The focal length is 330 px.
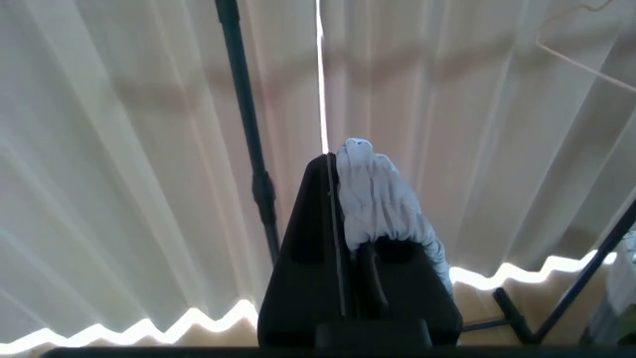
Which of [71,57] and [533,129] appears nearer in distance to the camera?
[71,57]

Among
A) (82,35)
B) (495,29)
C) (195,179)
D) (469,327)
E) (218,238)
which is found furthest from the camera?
(469,327)

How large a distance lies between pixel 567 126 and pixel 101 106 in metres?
1.027

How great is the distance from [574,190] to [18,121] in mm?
1354

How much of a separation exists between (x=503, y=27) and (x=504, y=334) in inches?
37.08

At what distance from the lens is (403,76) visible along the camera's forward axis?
645 millimetres

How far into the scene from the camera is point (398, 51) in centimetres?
61.9

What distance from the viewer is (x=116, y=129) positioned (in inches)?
25.11

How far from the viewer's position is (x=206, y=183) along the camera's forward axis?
2.510 feet

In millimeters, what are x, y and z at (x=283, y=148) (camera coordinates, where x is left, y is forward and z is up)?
(72, 737, 65)

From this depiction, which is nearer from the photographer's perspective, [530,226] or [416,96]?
[416,96]

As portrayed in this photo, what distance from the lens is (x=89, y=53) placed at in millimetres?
543

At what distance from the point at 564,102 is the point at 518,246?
52.3 cm

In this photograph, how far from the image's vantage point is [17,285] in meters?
0.894

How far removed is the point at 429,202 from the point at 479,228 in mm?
227

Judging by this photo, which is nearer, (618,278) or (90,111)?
(90,111)

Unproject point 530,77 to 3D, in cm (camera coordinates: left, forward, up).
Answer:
(-46.4, 69.4, 21.6)

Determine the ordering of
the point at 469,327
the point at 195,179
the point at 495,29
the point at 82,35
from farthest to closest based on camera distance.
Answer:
the point at 469,327
the point at 195,179
the point at 495,29
the point at 82,35

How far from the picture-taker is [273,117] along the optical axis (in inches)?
27.23

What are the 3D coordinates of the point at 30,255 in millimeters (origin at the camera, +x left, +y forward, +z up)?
(730, 821, -201)

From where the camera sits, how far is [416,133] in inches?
28.48

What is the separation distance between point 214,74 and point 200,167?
0.782ft

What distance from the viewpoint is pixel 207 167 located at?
73.4cm
